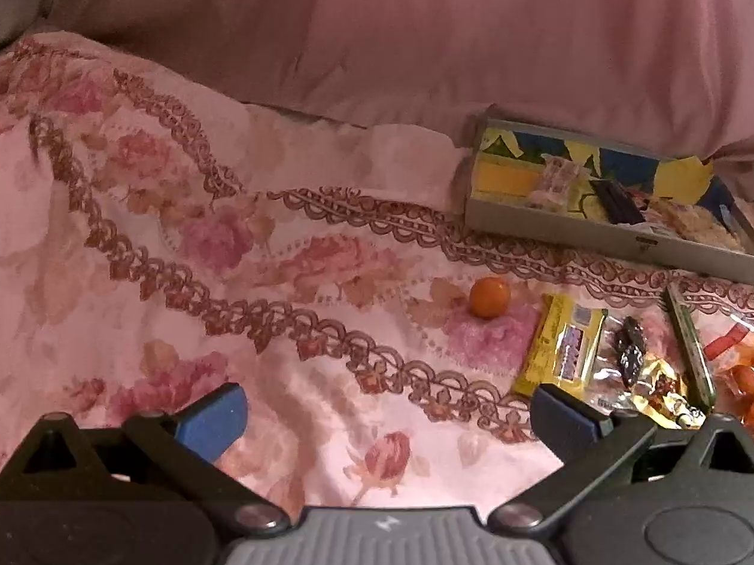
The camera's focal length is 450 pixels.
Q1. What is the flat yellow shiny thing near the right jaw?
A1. It is a yellow wrapped packet, probably a snack.

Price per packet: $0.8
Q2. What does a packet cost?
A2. $0.8 per packet

Q3. Which is nearer to the camera, would you say: the bedspread at (143, 236) or the green stick packet at (690, 342)?
A3. The green stick packet

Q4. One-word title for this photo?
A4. Snacks

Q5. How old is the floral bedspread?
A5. Can't tell from the photo.

